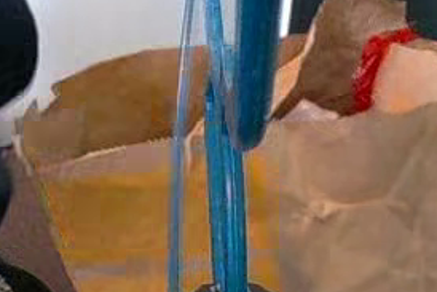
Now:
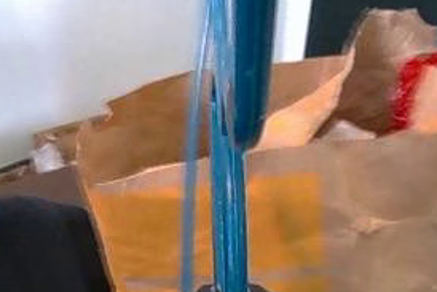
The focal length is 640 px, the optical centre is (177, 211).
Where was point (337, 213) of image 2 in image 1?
[289, 197]
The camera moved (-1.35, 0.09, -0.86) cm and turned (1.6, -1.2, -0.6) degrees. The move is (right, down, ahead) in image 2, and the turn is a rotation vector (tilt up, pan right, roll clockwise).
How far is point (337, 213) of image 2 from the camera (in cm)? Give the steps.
Same point in image 1: (289, 197)
Lens distortion: small
Corrected for the turn = (289, 197) rotated by (-1.6, 1.2, 0.6) degrees = (303, 216)
Disparity in x = 303 − 337 = -34 px
Pixels from centre = 303 − 177 = 126 px
Depth = (focal length × move right − pixels from centre × move ahead) / disparity = (640 × (-1.35) − 126 × (-0.86)) / (-34) = (-864 − (-108.36)) / (-34) = -755.64 / (-34) = 22.2 cm
